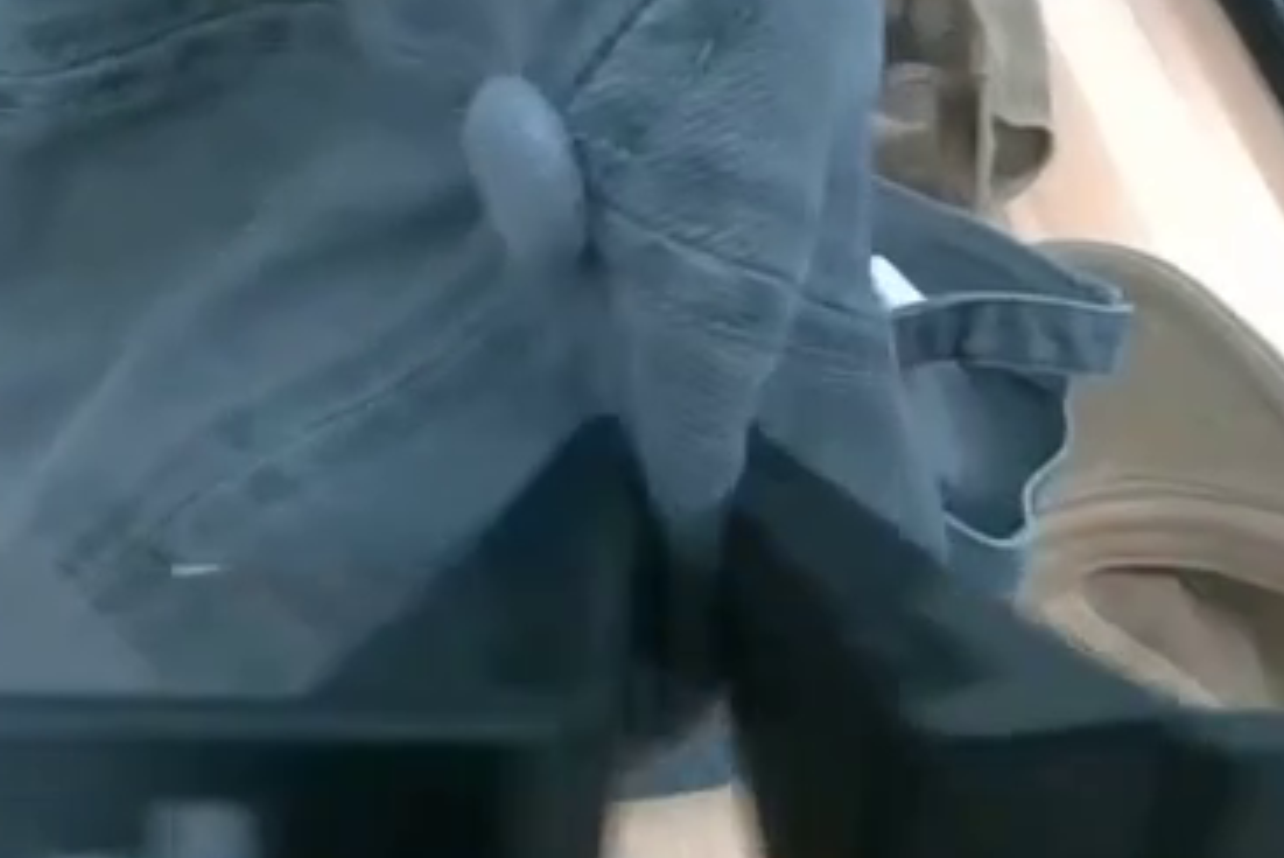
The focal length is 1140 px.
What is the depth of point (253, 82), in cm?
12.8
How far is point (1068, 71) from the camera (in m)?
0.446
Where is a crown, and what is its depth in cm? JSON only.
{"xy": [390, 197], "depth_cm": 11.3}
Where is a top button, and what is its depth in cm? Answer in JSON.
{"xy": [519, 162], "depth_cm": 9.0}
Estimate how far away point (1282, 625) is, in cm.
32.9
